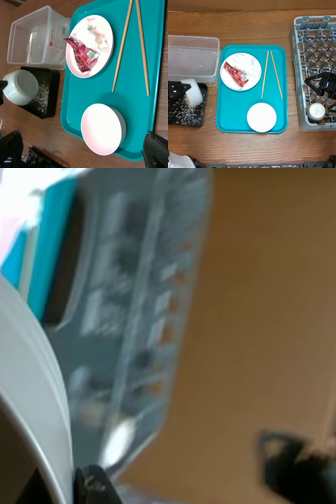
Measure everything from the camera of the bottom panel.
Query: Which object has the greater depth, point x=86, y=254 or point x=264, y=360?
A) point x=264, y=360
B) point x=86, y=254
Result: A) point x=264, y=360
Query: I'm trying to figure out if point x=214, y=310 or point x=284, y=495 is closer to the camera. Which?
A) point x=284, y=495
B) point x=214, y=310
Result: A) point x=284, y=495
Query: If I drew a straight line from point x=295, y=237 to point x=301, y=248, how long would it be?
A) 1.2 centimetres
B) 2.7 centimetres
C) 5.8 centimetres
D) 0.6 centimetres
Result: B) 2.7 centimetres
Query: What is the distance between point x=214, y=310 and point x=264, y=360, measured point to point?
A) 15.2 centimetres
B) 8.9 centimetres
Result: A) 15.2 centimetres
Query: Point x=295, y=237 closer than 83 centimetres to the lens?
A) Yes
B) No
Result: B) No
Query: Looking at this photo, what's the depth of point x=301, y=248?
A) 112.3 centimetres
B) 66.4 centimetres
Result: A) 112.3 centimetres
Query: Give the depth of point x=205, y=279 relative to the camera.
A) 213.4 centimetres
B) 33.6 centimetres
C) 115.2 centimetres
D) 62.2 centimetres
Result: C) 115.2 centimetres
